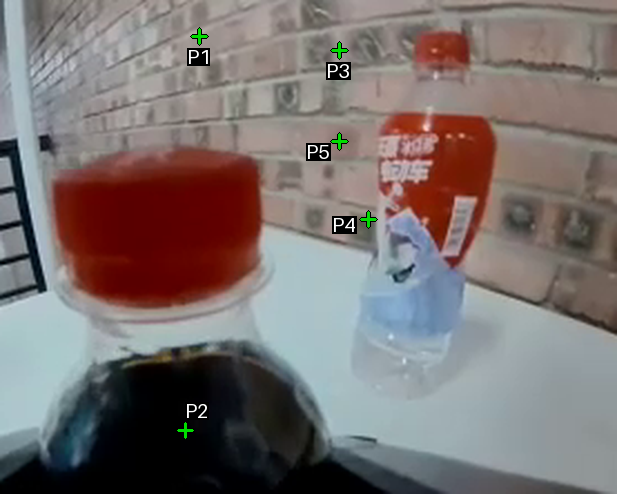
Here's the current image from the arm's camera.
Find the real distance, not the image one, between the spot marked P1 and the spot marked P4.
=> 47.1 centimetres.
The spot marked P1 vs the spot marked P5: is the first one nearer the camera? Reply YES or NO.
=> NO.
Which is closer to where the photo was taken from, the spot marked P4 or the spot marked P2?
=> The spot marked P2.
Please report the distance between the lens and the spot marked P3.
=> 44.5 centimetres.
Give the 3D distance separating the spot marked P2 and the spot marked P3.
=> 49.5 centimetres.
